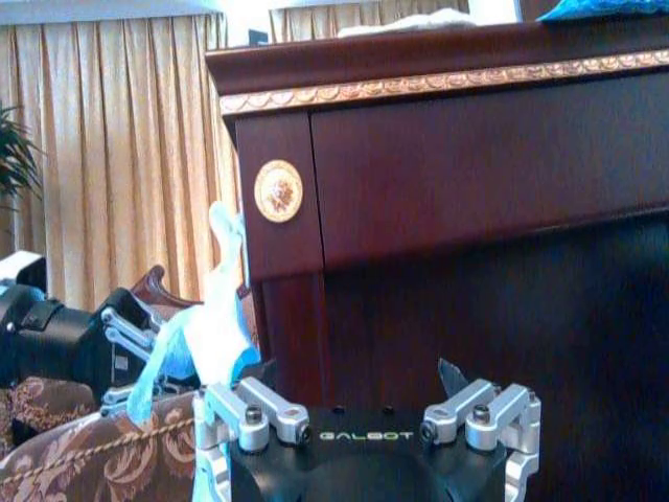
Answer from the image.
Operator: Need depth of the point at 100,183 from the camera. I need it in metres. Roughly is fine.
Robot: 2.4
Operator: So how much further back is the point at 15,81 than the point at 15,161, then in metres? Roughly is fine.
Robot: 0.4
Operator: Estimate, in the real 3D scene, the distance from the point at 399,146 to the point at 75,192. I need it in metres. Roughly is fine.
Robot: 2.8
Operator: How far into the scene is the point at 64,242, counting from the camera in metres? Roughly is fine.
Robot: 2.4
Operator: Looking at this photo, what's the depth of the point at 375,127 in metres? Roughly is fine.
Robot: 0.3
